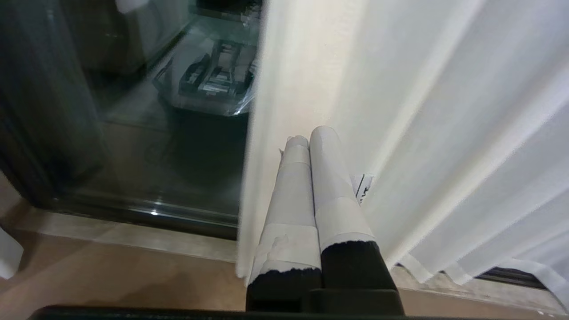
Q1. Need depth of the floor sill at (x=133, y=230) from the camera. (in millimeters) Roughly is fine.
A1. I'd say 1001 mm.

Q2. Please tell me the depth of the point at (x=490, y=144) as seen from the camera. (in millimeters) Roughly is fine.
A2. Its depth is about 535 mm.

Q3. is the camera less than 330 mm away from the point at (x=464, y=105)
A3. No

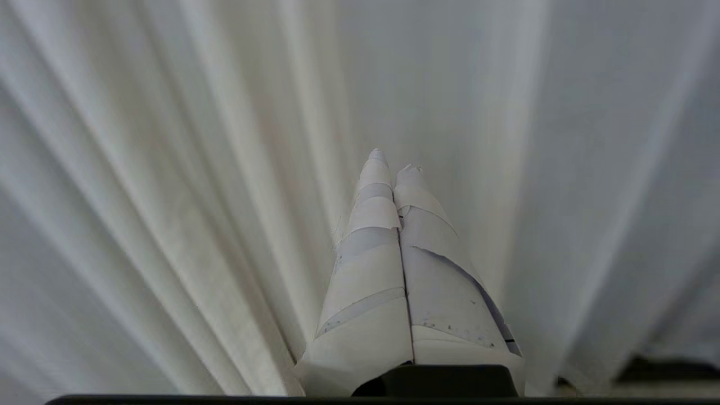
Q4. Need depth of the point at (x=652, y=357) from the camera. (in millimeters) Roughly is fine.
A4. I'd say 1041 mm.

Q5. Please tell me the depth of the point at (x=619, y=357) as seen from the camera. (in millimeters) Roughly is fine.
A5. Its depth is about 898 mm.

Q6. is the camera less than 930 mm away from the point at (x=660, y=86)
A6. Yes

